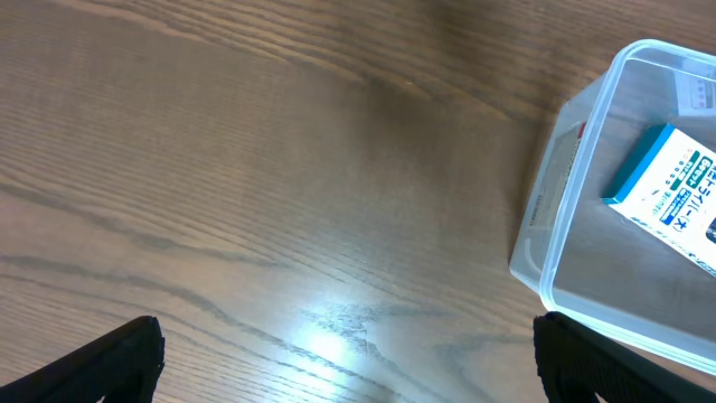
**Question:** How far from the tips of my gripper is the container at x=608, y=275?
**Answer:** 31.1 cm

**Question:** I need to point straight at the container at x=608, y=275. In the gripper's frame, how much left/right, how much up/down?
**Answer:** 21.7 cm to the right, 12.5 cm down

